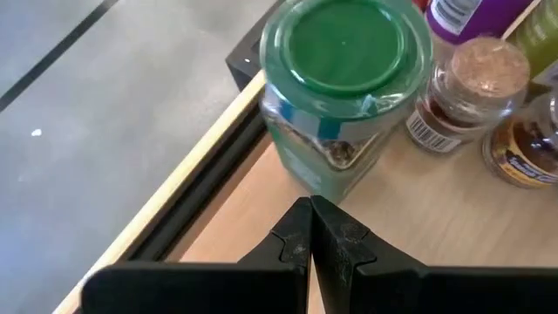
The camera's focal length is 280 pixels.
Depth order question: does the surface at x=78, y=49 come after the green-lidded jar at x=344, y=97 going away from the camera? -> yes
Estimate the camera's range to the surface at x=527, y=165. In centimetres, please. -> 13.7 centimetres
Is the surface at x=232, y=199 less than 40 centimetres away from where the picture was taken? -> yes
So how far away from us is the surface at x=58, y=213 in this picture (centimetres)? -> 113.4 centimetres
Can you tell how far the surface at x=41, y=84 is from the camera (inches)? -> 53.1 inches
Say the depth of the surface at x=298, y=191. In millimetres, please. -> 164 millimetres
